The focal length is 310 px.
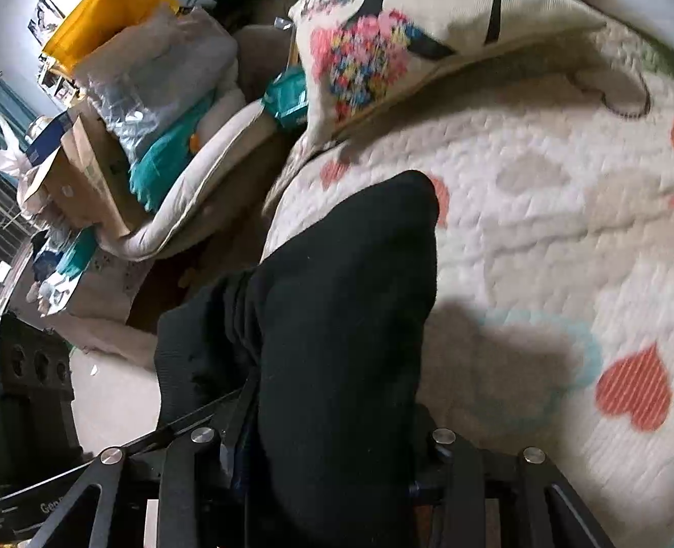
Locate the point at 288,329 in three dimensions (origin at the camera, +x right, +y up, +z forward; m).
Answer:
(-0.018, -0.020, 0.111)

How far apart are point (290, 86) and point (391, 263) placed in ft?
1.50

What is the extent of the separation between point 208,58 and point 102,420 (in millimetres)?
1521

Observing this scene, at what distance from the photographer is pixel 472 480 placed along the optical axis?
5.9 cm

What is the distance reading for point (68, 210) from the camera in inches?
28.32

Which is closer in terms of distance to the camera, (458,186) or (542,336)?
(542,336)

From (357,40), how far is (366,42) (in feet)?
0.04

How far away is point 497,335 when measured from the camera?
19.7 cm

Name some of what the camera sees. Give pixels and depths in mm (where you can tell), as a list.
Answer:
- yellow bin (110, 19)
- bedspread (578, 274): 180 mm

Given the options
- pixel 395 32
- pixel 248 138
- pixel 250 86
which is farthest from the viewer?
pixel 250 86

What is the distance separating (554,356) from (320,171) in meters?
0.34

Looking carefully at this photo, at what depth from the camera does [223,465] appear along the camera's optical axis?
68 millimetres

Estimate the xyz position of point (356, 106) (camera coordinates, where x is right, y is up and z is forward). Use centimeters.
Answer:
(2.4, 18.9, 31.8)

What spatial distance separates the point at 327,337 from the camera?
0.10m

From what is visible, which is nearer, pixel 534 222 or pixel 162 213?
pixel 534 222

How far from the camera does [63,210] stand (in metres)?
0.73

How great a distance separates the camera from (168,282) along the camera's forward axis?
1105 millimetres

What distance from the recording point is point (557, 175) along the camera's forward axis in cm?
22.1
